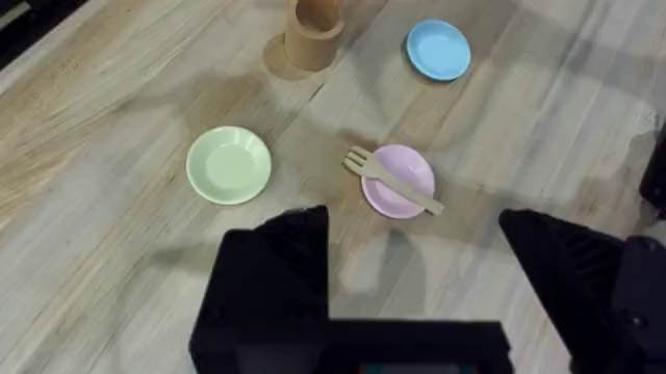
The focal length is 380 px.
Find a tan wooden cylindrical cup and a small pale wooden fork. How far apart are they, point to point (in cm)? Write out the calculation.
Tan wooden cylindrical cup: at (313, 36), depth ≈ 36.1 cm
Small pale wooden fork: at (390, 181), depth ≈ 38.5 cm
Gap across the image ≈ 15.8 cm
Depth gap = 38.5 - 36.1 = 2.4 cm
Distance = √(gap across the image² + depth gap²) = √(15.8² + 2.4²) = 16.0 cm
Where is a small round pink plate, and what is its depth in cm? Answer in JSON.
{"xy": [406, 164], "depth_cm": 40.3}
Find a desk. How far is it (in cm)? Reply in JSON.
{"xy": [105, 261], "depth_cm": 33.6}
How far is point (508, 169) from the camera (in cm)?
43.4
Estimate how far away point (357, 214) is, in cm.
38.8
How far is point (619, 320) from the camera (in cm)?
10.3
